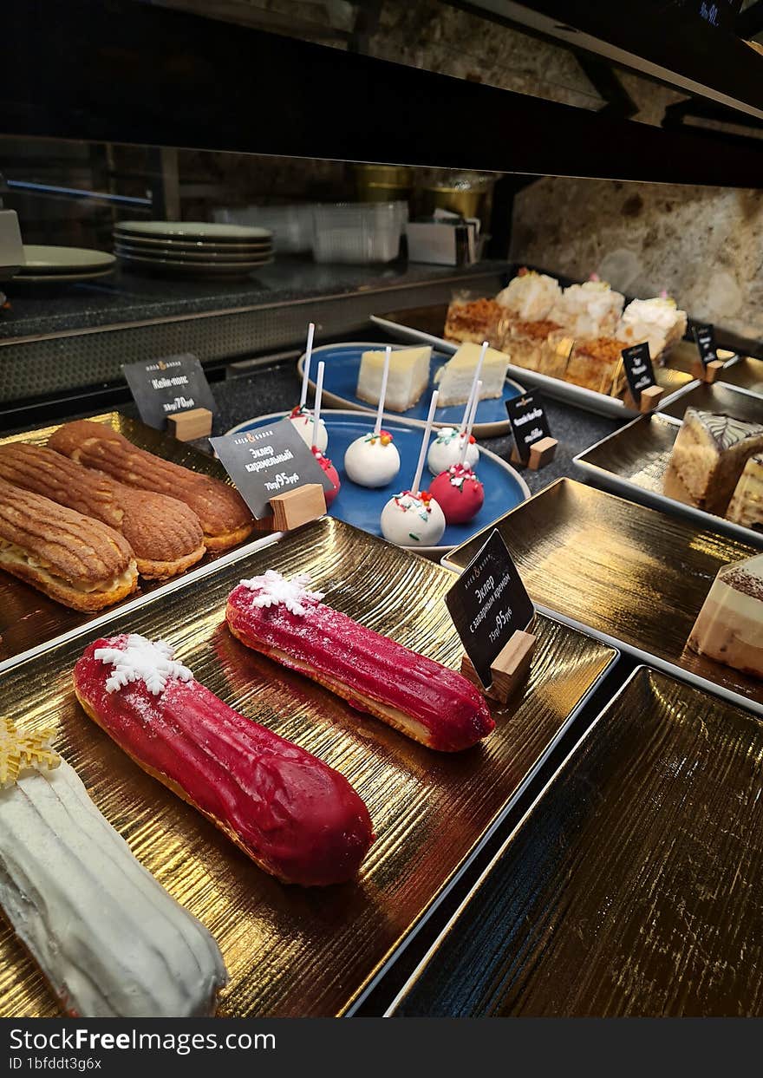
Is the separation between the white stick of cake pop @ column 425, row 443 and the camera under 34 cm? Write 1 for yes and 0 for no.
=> 0
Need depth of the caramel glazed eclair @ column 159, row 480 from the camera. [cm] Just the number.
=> 61.2
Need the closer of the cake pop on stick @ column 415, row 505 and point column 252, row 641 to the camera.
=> point column 252, row 641
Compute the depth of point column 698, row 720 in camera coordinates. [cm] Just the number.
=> 50.8
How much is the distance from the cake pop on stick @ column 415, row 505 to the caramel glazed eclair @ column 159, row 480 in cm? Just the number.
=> 17.3
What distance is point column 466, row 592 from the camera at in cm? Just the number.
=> 48.3
